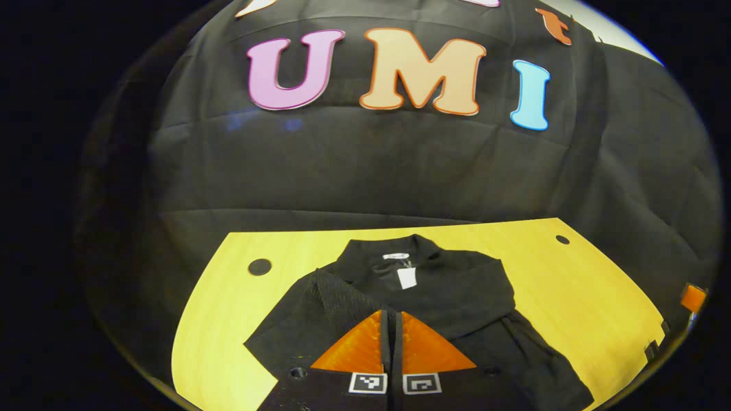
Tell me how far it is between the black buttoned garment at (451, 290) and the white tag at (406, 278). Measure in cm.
~8.1 centimeters
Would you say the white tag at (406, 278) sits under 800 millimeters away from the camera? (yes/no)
yes
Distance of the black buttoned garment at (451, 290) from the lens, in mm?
~288 millimeters
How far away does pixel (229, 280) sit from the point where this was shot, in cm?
~31.2 centimeters
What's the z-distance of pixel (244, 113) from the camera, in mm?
~529 millimeters
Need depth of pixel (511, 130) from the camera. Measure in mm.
~545 millimeters
